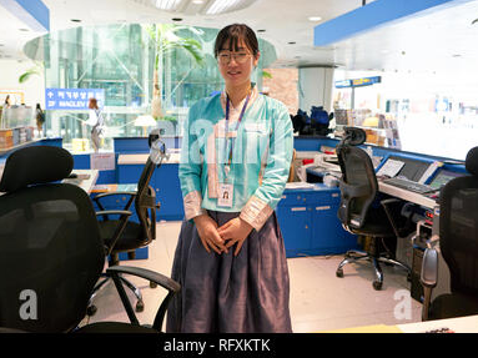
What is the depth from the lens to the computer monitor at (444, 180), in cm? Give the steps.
Opposite edges: (434, 188), (464, 171)
Actual size across the view ≈ 29.3 cm
Size in pixels = sqrt((464 - 434)^2 + (188 - 171)^2) = 34 px
Focal length ≈ 380 px
Distance = focal length * actual size / size in pixels = 380 * 29.3 / 34 = 327.5 cm
